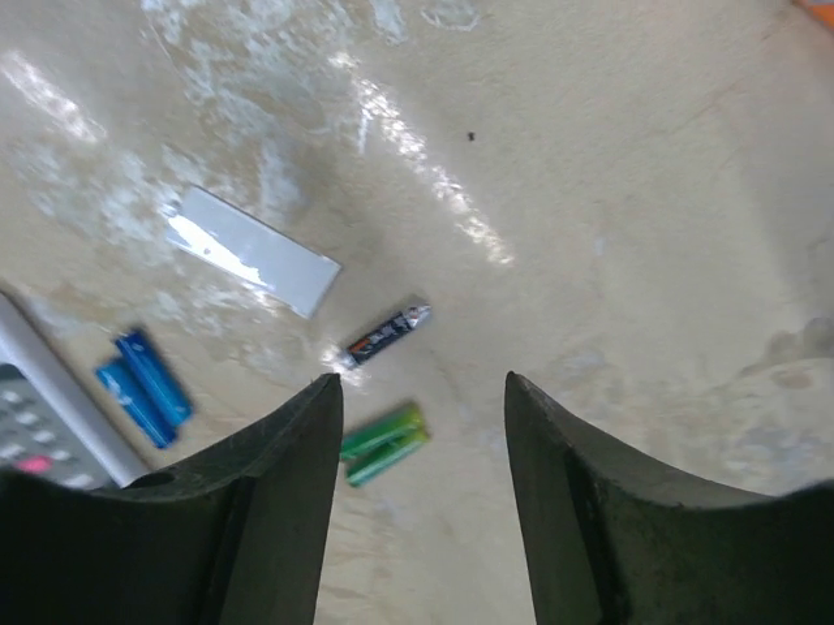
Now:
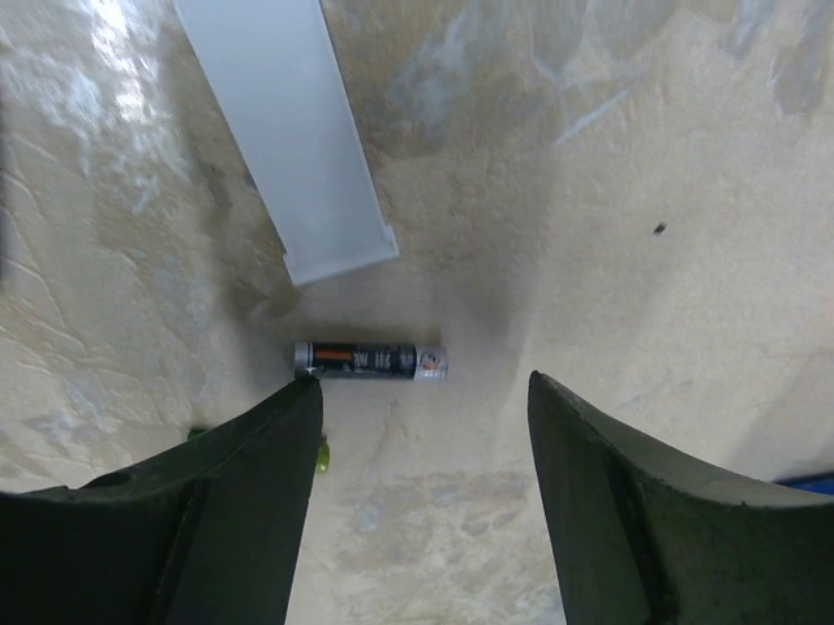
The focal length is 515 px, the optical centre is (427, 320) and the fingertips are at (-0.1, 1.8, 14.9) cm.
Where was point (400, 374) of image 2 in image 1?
[403, 331]
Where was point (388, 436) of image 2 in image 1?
[451, 376]
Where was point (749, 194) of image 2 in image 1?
[504, 73]
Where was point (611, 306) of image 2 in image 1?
[500, 197]
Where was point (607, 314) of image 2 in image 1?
[504, 203]
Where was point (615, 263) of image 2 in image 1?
[469, 174]
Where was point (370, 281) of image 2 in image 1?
[344, 290]
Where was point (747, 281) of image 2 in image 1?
[577, 110]
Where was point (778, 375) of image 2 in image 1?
[704, 136]
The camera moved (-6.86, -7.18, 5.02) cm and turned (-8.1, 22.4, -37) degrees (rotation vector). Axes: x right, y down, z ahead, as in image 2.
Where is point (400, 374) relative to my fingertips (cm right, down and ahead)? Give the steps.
Match in image 1: (403, 331)
Lens distortion: small
With the camera's turn undone = (403, 331) rotated by (8.1, -22.4, 37) degrees = (222, 173)
Shift in y = 173 - 374 = -201 px
Pixels from centre = 173 - 320 = -147 px
Depth = (focal length × move down - pixels from centre × move ahead) / shift = (515 × (-7.18) - (-147) × 5.02) / (-201) = (-3697.7 - (-737.94)) / (-201) = -2959.76 / (-201) = 14.7 cm
Right of the camera = (x - centre x) × depth / focal length = (400 - 427) × 14.7 / 515 = -0.8 cm
Down from the camera = (y - centre y) × depth / focal length = (374 - 320) × 14.7 / 515 = 1.5 cm
Offset = (right, down, depth) - fingertips = (-0.8, 1.5, 14.7) - (-0.1, 1.8, 14.9) = (-0.7, -0.3, -0.2) cm
If I closed now, would that point be between the fingertips? yes
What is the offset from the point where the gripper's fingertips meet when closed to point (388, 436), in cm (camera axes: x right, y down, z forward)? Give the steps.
Match in image 1: (451, 376)
Lens distortion: small
With the camera's turn undone = (451, 376) rotated by (8.1, -22.4, 37) degrees = (239, 245)
Shift in y = 245 - 436 = -191 px
Pixels from centre = 245 - 320 = -75 px
Depth = (focal length × move down - pixels from centre × move ahead) / shift = (515 × (-7.18) - (-75) × 5.02) / (-191) = (-3697.7 - (-376.5)) / (-191) = -3321.2 / (-191) = 17.4 cm
Right of the camera = (x - centre x) × depth / focal length = (388 - 427) × 17.4 / 515 = -1.3 cm
Down from the camera = (y - centre y) × depth / focal length = (436 - 320) × 17.4 / 515 = 3.9 cm
Offset = (right, down, depth) - fingertips = (-1.3, 3.9, 17.4) - (-0.1, 1.8, 14.9) = (-1.2, 2.1, 2.5) cm
If I closed now, would that point be between the fingertips? no
